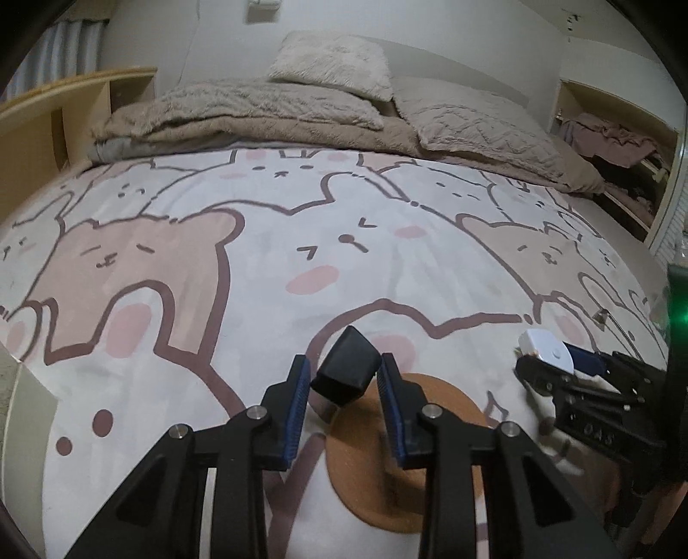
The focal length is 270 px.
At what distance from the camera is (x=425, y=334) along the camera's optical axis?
188 mm

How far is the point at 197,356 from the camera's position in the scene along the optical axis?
6.16 inches

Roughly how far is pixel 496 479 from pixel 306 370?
0.085 metres

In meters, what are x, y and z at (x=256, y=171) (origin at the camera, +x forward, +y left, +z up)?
(0.406, 0.147, 0.213)

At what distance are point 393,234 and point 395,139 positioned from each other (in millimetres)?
459

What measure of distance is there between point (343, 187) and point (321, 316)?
9.89 inches

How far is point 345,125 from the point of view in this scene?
1.847 feet

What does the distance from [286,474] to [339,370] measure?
66 millimetres

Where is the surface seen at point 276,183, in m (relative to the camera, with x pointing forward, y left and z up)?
(0.371, 0.099, 0.171)

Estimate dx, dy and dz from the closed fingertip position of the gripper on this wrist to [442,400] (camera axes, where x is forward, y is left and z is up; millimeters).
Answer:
(11, -61, -28)

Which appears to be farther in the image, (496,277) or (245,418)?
(496,277)

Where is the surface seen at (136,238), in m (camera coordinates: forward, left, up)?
(0.246, 0.251, 0.069)

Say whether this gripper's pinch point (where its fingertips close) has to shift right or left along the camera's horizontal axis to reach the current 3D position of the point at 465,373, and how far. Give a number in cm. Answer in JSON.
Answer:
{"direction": "right", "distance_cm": 8.6}

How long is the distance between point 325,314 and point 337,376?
92 millimetres

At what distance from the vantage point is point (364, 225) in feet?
0.969

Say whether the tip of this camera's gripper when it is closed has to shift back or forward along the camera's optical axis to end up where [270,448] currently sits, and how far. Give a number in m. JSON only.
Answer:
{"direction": "back", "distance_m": 0.065}

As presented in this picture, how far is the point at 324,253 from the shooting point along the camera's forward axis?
0.825 ft

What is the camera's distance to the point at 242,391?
0.143 meters

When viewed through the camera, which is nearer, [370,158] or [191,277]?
[191,277]

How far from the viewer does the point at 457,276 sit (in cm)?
24.6

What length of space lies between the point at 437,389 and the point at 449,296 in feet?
0.333

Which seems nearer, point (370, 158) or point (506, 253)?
point (506, 253)

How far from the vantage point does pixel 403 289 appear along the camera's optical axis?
22.2 cm

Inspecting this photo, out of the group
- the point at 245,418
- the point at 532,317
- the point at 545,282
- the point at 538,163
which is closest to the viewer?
the point at 245,418

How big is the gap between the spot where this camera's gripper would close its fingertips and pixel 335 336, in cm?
5.2

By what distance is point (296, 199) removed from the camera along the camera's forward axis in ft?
1.089

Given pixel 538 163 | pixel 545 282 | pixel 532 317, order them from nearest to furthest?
pixel 532 317, pixel 545 282, pixel 538 163
